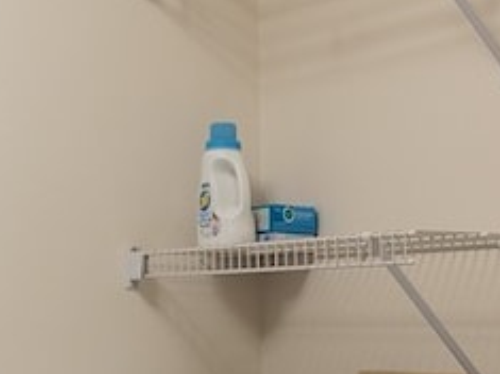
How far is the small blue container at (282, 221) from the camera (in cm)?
250.6
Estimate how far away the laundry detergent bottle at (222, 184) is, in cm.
244.9
